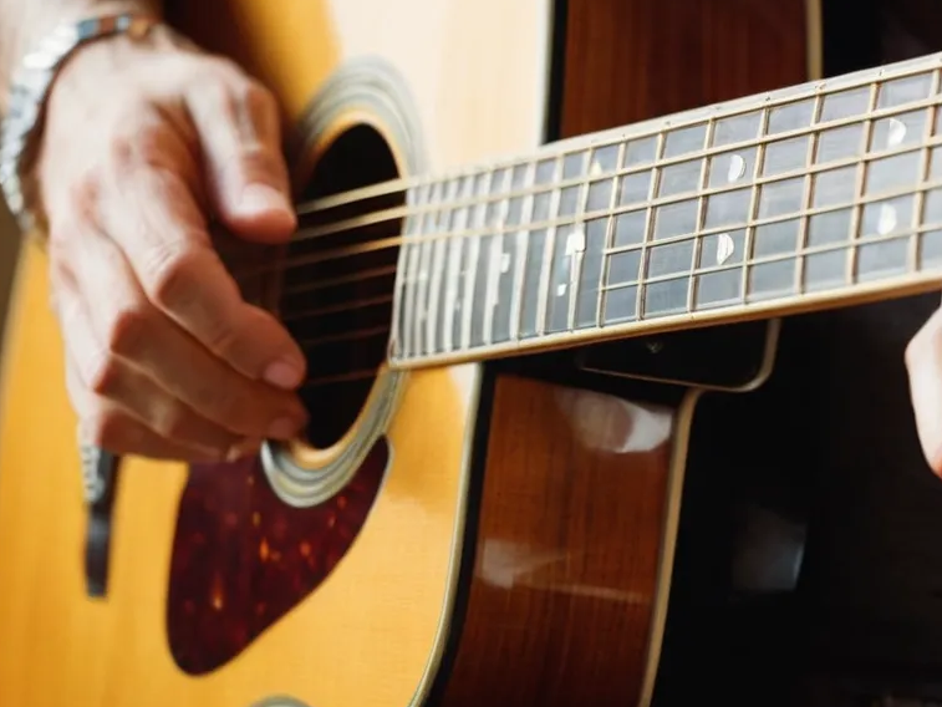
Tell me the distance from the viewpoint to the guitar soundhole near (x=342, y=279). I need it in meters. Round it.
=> The camera is 0.71 meters from the guitar soundhole near (x=342, y=279).
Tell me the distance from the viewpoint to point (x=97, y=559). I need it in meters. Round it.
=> The camera is 0.82 meters from point (x=97, y=559).
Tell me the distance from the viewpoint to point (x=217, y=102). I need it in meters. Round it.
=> The camera is 0.74 meters from point (x=217, y=102).
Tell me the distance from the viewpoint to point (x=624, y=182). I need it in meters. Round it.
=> The camera is 0.57 meters from point (x=624, y=182).
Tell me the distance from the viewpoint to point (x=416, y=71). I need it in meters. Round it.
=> The camera is 0.70 meters from point (x=416, y=71).
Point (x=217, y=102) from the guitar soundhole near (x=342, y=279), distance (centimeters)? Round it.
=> Somewhere around 8 centimeters.
